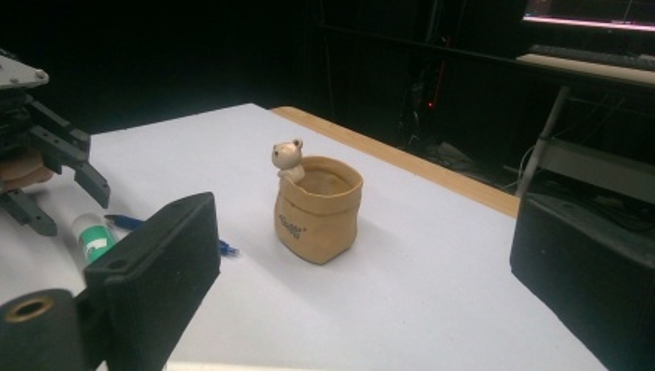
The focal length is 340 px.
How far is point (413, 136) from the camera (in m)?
2.023
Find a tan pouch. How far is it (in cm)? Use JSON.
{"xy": [315, 209], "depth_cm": 28.2}
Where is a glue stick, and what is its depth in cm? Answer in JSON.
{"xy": [95, 235], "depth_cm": 28.9}
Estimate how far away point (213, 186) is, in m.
0.422
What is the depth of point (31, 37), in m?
0.792
